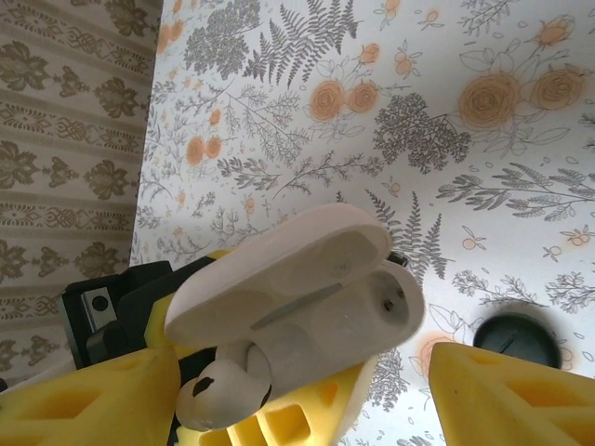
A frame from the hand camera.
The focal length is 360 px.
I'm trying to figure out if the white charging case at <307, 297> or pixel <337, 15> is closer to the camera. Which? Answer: The white charging case at <307, 297>
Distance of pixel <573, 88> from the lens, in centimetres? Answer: Approx. 22.9 cm
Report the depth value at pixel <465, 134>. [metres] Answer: Approx. 0.269 m
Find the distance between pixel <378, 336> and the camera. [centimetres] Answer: Approx. 9.1 cm
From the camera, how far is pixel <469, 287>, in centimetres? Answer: Approx. 26.1 cm
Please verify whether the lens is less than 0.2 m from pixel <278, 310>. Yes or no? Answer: Yes
